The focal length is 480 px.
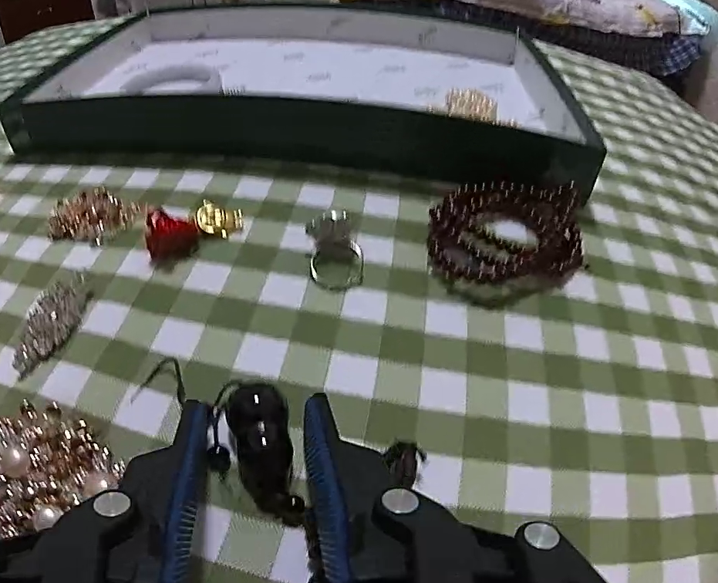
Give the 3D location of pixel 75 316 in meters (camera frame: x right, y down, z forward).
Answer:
(-0.096, 0.009, 0.141)

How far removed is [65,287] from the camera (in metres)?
0.15

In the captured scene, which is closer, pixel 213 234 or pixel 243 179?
pixel 213 234

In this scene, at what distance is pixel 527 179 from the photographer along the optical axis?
0.21 m

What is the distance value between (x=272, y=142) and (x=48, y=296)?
12.2cm

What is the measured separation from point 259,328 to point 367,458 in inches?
2.67

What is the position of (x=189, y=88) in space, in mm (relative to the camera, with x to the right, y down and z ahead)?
(-106, -136, 276)

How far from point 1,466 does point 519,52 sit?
0.40 meters

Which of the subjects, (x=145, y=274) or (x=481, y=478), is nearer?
(x=481, y=478)

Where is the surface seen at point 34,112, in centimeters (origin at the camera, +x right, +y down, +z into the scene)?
(-17.1, -10.1, 19.9)

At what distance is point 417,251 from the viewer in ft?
0.60

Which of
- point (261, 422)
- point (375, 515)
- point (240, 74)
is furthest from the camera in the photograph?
point (240, 74)

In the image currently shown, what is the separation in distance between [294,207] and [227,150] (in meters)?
0.05

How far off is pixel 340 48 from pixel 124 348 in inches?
11.82

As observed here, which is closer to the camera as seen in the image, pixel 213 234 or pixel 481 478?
pixel 481 478

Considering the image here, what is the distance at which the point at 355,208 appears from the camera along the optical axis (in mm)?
197

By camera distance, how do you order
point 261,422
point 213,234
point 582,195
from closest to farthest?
point 261,422 → point 213,234 → point 582,195

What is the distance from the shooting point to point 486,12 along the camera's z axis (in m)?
0.67

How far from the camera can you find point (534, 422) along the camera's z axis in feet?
0.44

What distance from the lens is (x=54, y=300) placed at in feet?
0.46

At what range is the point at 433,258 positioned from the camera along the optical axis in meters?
0.18

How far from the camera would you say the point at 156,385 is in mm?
130

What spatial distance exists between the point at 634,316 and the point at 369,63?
250mm
